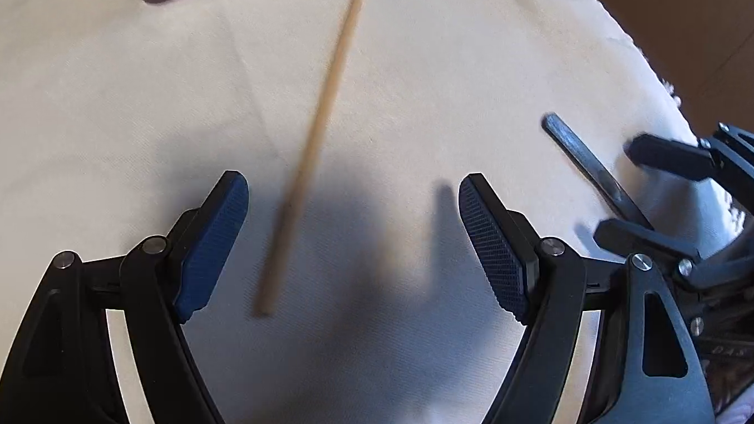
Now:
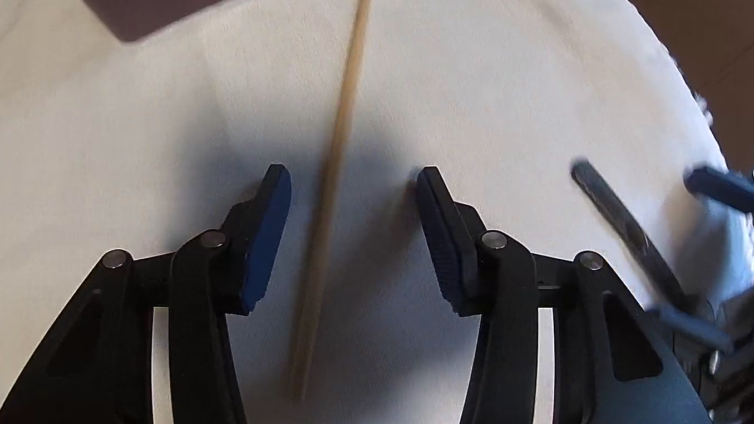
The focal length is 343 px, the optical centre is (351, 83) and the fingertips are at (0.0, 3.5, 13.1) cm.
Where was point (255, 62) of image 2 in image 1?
[267, 24]
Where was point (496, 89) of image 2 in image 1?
[471, 54]
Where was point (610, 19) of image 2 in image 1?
[574, 7]
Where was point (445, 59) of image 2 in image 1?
[427, 29]
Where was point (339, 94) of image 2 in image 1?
[333, 53]
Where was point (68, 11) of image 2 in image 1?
out of view
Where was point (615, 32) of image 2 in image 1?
[579, 17]
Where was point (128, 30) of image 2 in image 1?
out of view
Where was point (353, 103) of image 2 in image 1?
[344, 60]
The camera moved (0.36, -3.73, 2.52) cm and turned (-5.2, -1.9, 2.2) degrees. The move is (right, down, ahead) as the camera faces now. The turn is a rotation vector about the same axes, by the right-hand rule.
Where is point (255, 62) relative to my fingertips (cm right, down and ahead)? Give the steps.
Same point in image 1: (267, 24)
Lens distortion: small
Corrected for the turn = (267, 24) rotated by (5.2, 1.9, -2.2) degrees = (275, -5)
Disparity in y = -5 - 62 = -67 px
Pixels from centre = -5 - 83 = -88 px
Depth = (focal length * move down - pixels from centre * move ahead) / disparity = (343 * (-3.73) - (-88) * 2.52) / (-67) = (-1279.39 - (-221.76)) / (-67) = -1057.63 / (-67) = 15.8 cm
Right of the camera ≈ -4.6 cm
Down from the camera ≈ -1.0 cm
From the fingertips = (right, down, depth) - fingertips = (-4.6, -1.0, 15.8) - (0.0, 3.5, 13.1) = (-4.6, -4.5, 2.7) cm
Between the fingers? no
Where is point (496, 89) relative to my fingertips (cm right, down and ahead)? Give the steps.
Same point in image 1: (471, 54)
Lens distortion: small
Corrected for the turn = (471, 54) rotated by (5.2, 1.9, -2.2) degrees = (484, 17)
Disparity in y = 17 - 89 = -72 px
Pixels from centre = 17 - 83 = -66 px
Depth = (focal length * move down - pixels from centre * move ahead) / disparity = (343 * (-3.73) - (-66) * 2.52) / (-72) = (-1279.39 - (-166.32)) / (-72) = -1113.07 / (-72) = 15.5 cm
Right of the camera ≈ 6.9 cm
Down from the camera ≈ 0.3 cm
From the fingertips = (right, down, depth) - fingertips = (6.9, 0.3, 15.5) - (0.0, 3.5, 13.1) = (6.9, -3.2, 2.4) cm
Between the fingers? no
